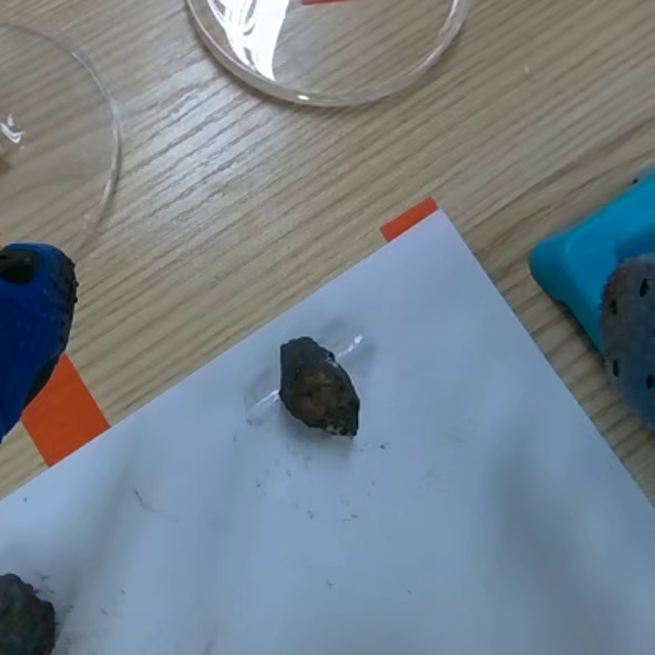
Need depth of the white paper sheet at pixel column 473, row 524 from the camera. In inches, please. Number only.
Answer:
7.1
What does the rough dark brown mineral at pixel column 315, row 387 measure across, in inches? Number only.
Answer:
0.8
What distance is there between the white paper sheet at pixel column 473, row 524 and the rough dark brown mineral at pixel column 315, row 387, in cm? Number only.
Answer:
6.0
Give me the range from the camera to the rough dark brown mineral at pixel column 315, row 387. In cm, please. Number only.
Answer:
17.4
